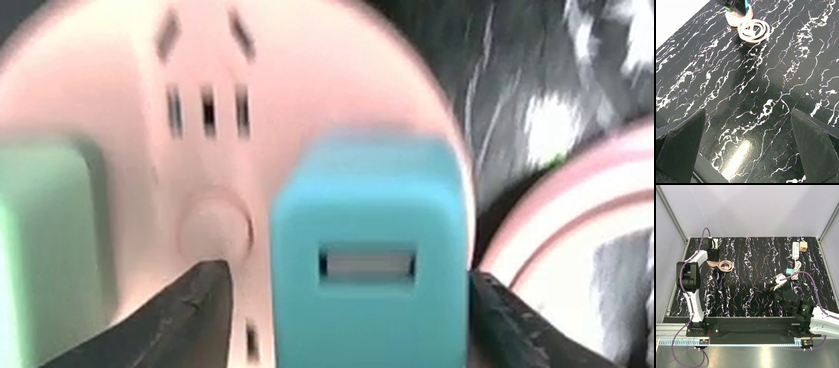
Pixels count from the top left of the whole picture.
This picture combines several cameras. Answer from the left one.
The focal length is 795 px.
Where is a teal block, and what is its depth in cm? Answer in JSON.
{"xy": [370, 291], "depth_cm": 11.4}
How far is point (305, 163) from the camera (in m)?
0.122
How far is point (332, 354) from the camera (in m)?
0.117
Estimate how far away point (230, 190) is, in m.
0.151
